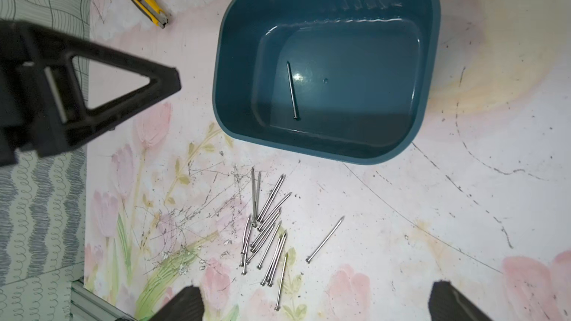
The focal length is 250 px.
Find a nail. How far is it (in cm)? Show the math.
Position in the image: (310, 256)
Endpoints: (307, 262), (343, 216)
Size in the image = sqrt((343 - 307)^2 + (262 - 216)^2) = 58 px
Physical size: about 7.5 cm
Distance = focal length * physical size / size in the image = 250 * 7.5 / 58 = 32.3 cm
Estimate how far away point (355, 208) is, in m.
0.30
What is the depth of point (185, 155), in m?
0.43
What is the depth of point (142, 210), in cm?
48.7
